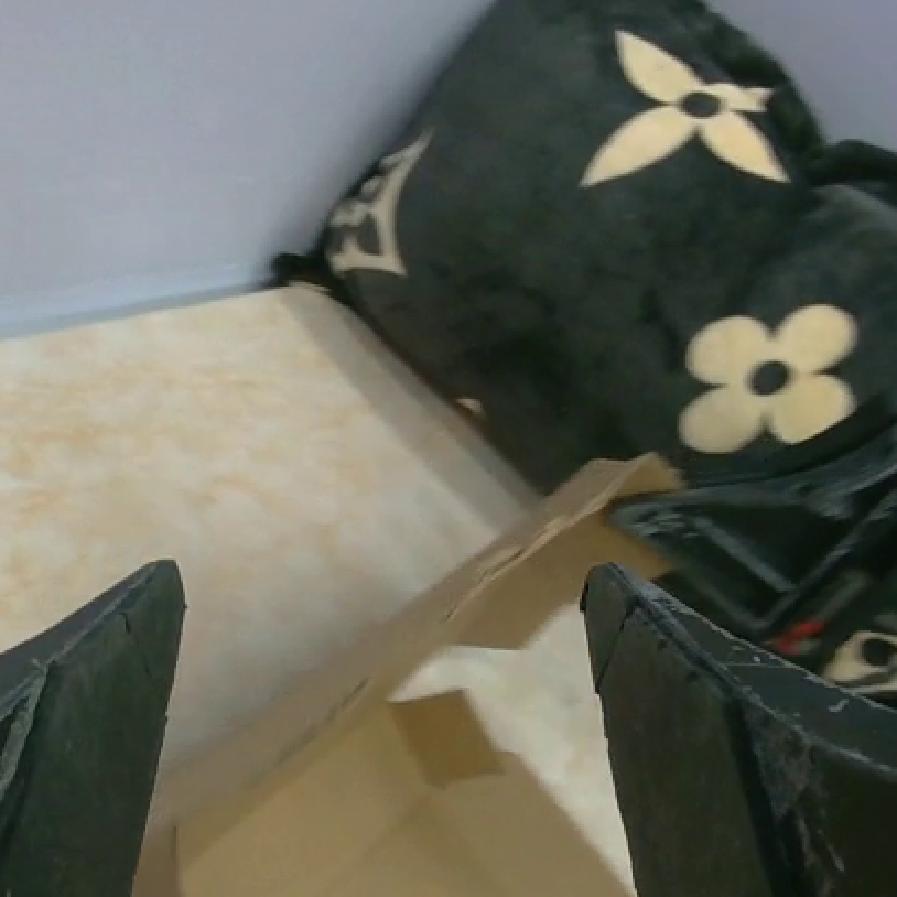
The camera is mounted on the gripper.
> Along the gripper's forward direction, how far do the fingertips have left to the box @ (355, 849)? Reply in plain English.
Approximately 0.063 m.
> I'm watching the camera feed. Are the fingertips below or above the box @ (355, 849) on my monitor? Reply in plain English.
The fingertips appear above the box @ (355, 849) in the image.
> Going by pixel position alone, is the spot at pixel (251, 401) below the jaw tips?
No.
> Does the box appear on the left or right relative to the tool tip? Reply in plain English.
It's left for the box.
